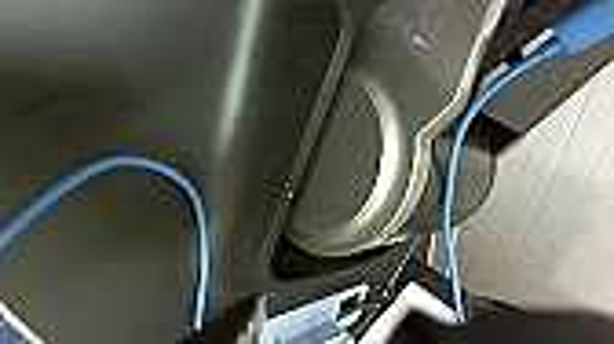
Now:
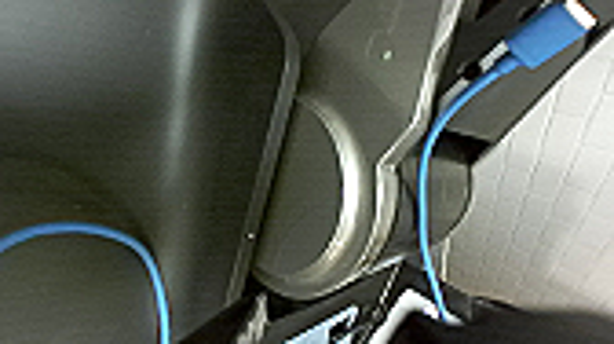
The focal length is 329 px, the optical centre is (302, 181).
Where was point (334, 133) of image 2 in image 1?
[378, 105]
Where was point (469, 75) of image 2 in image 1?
[509, 61]
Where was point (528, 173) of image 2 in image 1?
[545, 180]
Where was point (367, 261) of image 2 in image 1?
[395, 224]
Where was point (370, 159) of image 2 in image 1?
[410, 129]
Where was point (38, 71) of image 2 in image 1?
[131, 23]
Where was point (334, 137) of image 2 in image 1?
[377, 108]
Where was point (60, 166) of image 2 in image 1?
[138, 110]
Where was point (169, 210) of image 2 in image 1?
[220, 164]
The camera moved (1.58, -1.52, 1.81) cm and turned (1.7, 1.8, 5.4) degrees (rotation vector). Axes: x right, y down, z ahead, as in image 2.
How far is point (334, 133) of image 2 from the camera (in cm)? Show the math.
Match in image 1: (378, 105)
Lens distortion: small
Without the rotation = (378, 105) rotated by (-1.7, -1.8, -5.4) degrees = (360, 109)
Disparity in x = 360 - 334 = 26 px
Pixels from centre = 360 - 302 = 58 px
Depth = (focal length * move right - pixels from centre * move ahead) / disparity = (329 * 1.58 - 58 * 1.81) / 26 = (519.82 - 104.98) / 26 = 414.84 / 26 = 16.0 cm
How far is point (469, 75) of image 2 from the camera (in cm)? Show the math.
Match in image 1: (509, 61)
Lens distortion: small
Without the rotation = (509, 61) rotated by (-1.7, -1.8, -5.4) degrees = (481, 56)
Disparity in y = 56 - 75 = -19 px
Pixels from centre = 56 - 181 = -125 px
Depth = (focal length * move down - pixels from centre * move ahead) / disparity = (329 * (-1.52) - (-125) * 1.81) / (-19) = (-500.08 - (-226.25)) / (-19) = -273.83 / (-19) = 14.4 cm
